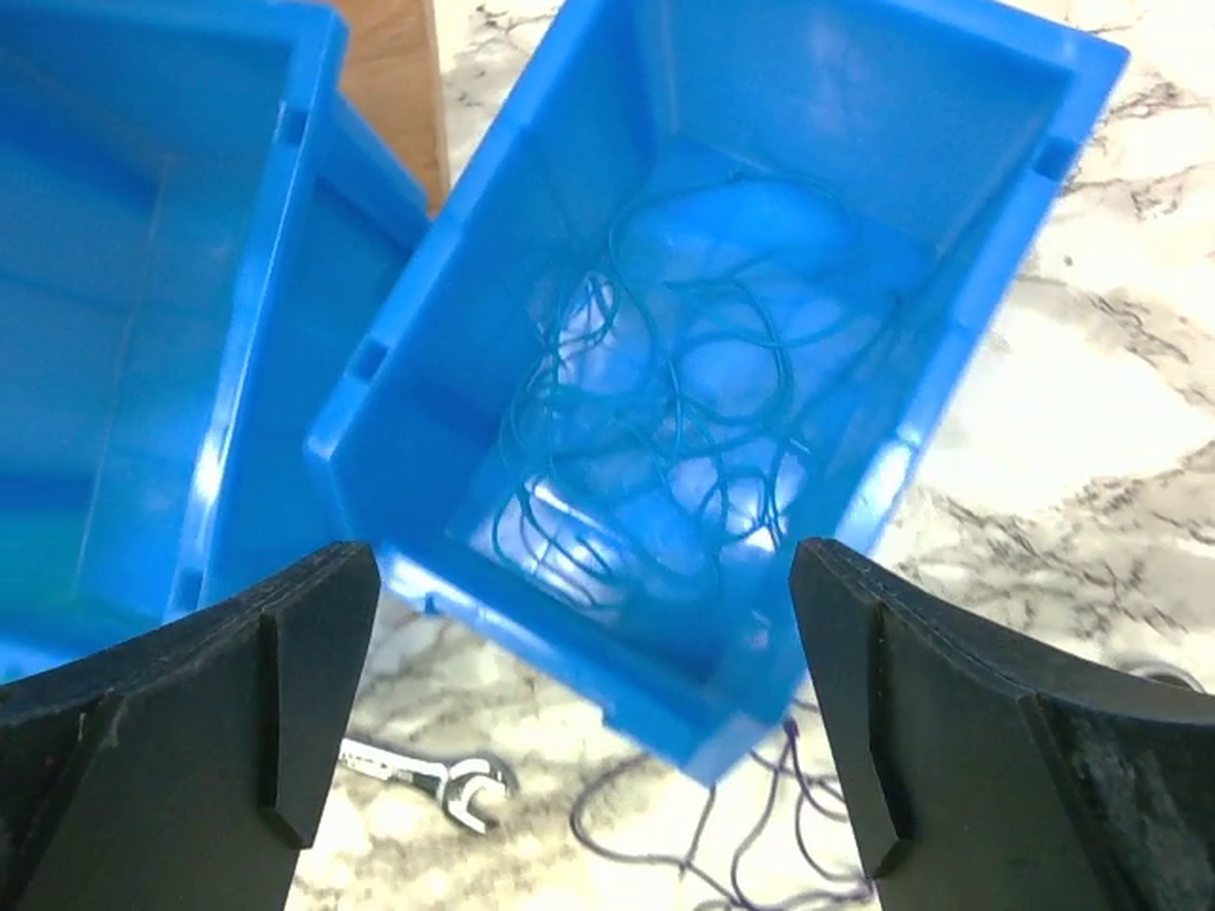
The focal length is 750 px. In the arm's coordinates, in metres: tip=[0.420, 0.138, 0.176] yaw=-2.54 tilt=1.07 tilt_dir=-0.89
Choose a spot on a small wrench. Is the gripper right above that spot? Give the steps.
Small wrench: pixel (452, 782)
Where the gripper would land: (653, 580)
Offset right in the picture ~ -0.084 m
Offset up in the picture ~ -0.080 m
Picture right, in the arm's axes = (cos(yaw), sin(yaw)) = (cos(-2.54), sin(-2.54)) = (-0.824, -0.566)
Picture up, in the arm's axes = (-sin(yaw), cos(yaw)) = (0.566, -0.824)
Move = offset right * picture right + offset up * picture up = -0.084 * (-0.824, -0.566) + (-0.080) * (0.566, -0.824) = (0.024, 0.113) m
New position = tip + move = (0.420, 0.138) + (0.024, 0.113) = (0.444, 0.251) m
Length of the move = sqrt(0.024**2 + 0.113**2) = 0.116 m
Lined up (within 0.02 m)? 0.116 >= 0.02, so no
